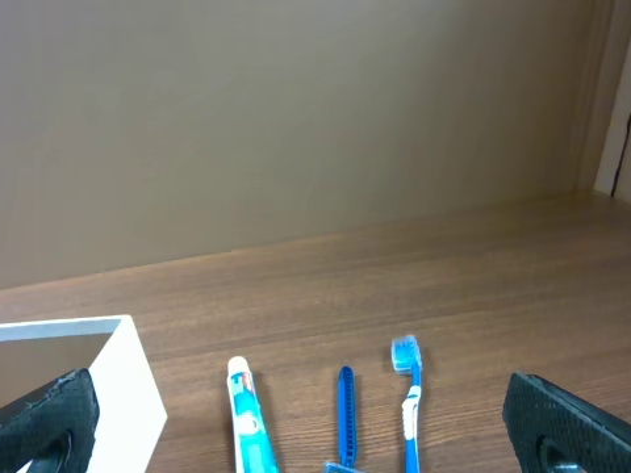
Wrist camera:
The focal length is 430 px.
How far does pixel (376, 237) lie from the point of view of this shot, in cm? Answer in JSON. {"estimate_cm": 61.5}
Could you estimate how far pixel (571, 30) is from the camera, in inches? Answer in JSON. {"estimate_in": 23.0}
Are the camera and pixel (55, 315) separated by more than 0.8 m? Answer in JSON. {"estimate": false}
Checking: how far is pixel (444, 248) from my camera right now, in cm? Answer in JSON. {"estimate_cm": 55.8}
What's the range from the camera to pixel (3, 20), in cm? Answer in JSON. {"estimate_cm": 45.8}
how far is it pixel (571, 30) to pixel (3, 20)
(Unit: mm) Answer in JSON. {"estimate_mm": 706}
